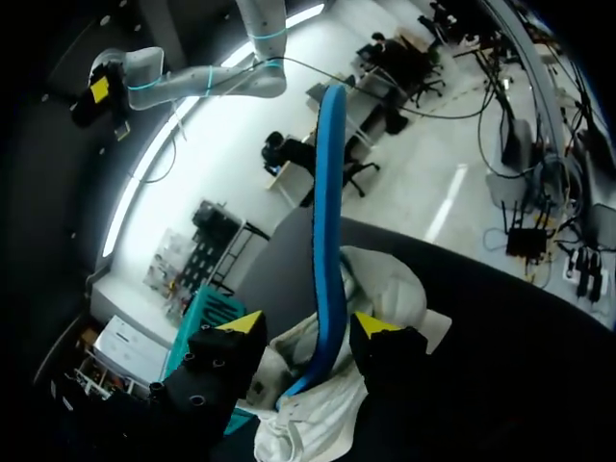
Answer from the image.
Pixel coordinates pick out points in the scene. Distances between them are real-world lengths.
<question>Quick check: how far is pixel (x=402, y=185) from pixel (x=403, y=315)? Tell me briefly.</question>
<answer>From pixel (x=402, y=185) to pixel (x=403, y=315) it is 1.70 metres.</answer>
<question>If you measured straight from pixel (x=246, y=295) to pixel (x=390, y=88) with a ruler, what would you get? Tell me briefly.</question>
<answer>The straight-line distance between pixel (x=246, y=295) and pixel (x=390, y=88) is 4.14 metres.</answer>
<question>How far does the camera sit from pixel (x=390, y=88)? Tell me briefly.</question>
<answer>The range from the camera to pixel (x=390, y=88) is 2.88 metres.</answer>
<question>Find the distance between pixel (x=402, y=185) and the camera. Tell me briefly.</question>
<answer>Judging by eye, pixel (x=402, y=185) is 1.57 metres from the camera.</answer>
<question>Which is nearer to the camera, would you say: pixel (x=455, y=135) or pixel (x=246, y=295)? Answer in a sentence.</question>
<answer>Weighing pixel (x=455, y=135) against pixel (x=246, y=295) for camera distance, the nearer is pixel (x=246, y=295).</answer>
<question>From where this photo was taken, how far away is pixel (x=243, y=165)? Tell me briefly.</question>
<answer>Looking through the camera, pixel (x=243, y=165) is about 2.73 metres away.</answer>
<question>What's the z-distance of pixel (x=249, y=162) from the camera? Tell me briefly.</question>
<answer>Along the camera's viewing axis, pixel (x=249, y=162) is 2.75 metres out.</answer>
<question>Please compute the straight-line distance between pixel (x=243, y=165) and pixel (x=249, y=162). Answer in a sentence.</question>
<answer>Pixel (x=249, y=162) lies at a distance from pixel (x=243, y=165) of about 0.11 metres.</answer>
